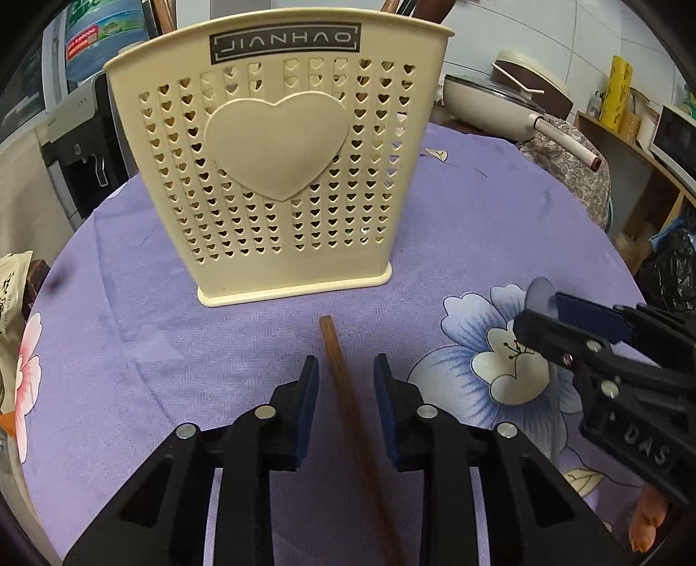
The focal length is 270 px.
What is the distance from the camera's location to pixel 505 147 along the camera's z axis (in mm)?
356

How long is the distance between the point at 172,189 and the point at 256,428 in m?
0.102

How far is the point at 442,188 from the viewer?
0.867ft

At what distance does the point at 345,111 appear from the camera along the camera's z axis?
3.34 inches

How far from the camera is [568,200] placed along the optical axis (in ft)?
0.937

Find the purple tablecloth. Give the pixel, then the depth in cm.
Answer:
(457,227), 22.1 cm

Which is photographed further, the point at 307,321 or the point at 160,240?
the point at 160,240

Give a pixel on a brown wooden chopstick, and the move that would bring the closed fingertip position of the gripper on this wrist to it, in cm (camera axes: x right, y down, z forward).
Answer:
(343,383), offset (-0.2, 1.1, -0.1)

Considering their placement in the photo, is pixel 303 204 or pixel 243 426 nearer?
pixel 243 426

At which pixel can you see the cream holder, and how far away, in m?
[278,173], 0.101 m

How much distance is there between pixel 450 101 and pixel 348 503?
746mm

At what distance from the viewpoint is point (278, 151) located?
0.093 m

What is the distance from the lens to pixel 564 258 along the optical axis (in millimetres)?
203

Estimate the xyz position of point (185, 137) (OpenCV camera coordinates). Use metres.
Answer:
(-0.063, -0.060, 0.076)

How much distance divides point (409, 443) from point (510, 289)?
0.158 m

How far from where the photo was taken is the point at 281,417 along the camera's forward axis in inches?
3.07

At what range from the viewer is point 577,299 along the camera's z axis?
110 millimetres

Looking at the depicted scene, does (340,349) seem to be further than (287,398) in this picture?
Yes

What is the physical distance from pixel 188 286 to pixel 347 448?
147mm

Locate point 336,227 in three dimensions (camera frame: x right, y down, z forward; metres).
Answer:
(-0.006, -0.033, 0.133)
